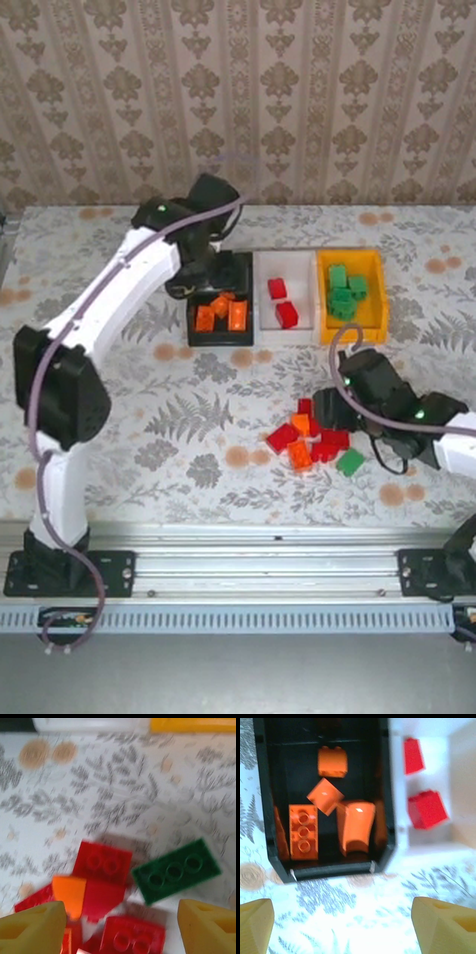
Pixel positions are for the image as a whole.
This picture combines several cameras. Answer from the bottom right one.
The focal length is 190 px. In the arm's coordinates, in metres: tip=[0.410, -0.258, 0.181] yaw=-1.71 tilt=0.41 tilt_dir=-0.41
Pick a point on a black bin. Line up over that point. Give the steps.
Black bin: pixel (327, 871)
Where the gripper would land: (329, 859)
Error right in the picture ≈ -0.001 m
Error up in the picture ≈ -0.012 m
Picture right, in the arm's axes = (cos(yaw), sin(yaw)) = (cos(-1.71), sin(-1.71)) = (-0.139, -0.990)
Picture up, in the arm's axes = (-sin(yaw), cos(yaw)) = (0.990, -0.139)
Move = error right × picture right + error up × picture up = -0.001 × (-0.139, -0.990) + (-0.012) × (0.990, -0.139) = (-0.012, 0.003) m
Target = tip + move = (0.410, -0.258) + (-0.012, 0.003) = (0.398, -0.255) m
Length of the move = √((-0.012)² + 0.003²) = 0.012 m
Lined up before the move (within 0.02 m)? 0.012 < 0.02, so yes
